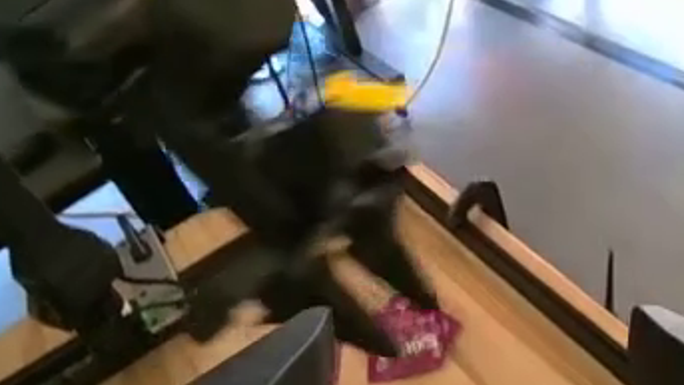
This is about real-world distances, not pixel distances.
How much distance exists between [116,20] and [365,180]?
157 millimetres

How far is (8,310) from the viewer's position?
7.433 feet

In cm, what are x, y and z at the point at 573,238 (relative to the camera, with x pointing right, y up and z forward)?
(67.1, -13.2, 179.6)

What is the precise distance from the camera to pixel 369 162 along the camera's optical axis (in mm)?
398

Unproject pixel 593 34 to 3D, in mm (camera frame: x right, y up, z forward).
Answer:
(1016, 639, 2521)

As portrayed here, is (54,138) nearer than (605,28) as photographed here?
Yes

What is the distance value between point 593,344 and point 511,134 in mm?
1754

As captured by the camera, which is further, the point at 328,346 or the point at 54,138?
the point at 54,138

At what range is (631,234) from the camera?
1.731 meters

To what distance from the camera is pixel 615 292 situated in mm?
1611

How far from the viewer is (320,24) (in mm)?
3119

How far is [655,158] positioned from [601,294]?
56.7 centimetres

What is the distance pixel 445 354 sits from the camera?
606 mm

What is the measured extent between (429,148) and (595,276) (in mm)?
844

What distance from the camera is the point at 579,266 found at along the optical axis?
171.5cm

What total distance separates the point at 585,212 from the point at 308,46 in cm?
147.7

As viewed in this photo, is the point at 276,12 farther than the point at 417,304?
No

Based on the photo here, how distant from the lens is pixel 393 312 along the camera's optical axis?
2.149 ft

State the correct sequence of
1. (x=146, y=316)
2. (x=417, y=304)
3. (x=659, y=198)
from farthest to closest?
(x=659, y=198), (x=146, y=316), (x=417, y=304)

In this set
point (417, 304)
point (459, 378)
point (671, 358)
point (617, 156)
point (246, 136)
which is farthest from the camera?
point (617, 156)

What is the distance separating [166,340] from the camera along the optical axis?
0.748 m

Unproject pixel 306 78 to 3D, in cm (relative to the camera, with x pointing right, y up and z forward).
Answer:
(-14.0, 48.4, 283.6)

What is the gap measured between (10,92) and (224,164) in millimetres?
968
